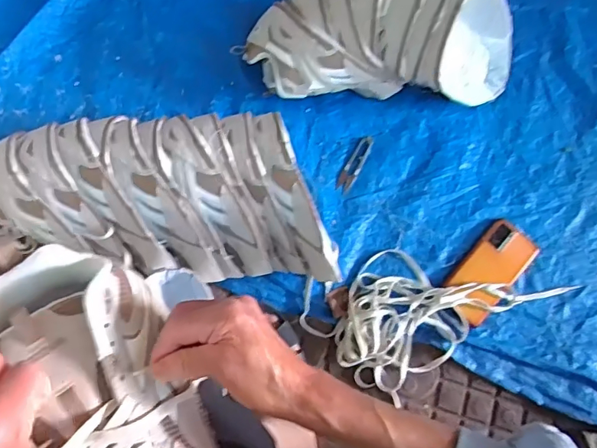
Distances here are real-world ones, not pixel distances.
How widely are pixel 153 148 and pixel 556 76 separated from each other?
685 millimetres

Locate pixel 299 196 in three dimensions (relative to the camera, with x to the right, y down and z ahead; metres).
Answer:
(-0.002, -0.034, 0.605)

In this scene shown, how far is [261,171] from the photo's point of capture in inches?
23.42

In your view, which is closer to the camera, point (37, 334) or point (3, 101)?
point (37, 334)

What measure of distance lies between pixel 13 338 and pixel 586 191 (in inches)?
33.11

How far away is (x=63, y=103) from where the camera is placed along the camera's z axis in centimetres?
71.7

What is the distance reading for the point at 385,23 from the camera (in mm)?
667

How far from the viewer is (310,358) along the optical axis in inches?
27.85

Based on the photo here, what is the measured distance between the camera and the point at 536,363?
76.6cm

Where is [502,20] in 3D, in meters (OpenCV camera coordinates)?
(0.290, -0.297, 0.759)

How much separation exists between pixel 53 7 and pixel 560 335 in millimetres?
927

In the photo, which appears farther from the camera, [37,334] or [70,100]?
[70,100]

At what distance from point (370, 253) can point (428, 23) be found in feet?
1.06

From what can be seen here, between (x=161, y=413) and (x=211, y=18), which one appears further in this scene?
(x=211, y=18)

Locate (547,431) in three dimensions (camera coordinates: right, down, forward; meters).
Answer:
(0.155, 0.131, 0.339)

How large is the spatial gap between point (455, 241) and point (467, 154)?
0.14 m

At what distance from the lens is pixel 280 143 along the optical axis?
23.75 inches

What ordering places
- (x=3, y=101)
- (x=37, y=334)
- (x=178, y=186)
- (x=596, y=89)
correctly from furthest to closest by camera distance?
(x=596, y=89), (x=3, y=101), (x=178, y=186), (x=37, y=334)

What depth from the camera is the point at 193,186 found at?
0.58 meters

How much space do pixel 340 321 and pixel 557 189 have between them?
40.7 centimetres

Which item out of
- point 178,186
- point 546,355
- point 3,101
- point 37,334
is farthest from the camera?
point 546,355

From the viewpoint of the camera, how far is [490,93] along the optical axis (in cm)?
84.1

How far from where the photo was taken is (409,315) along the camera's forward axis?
2.387ft
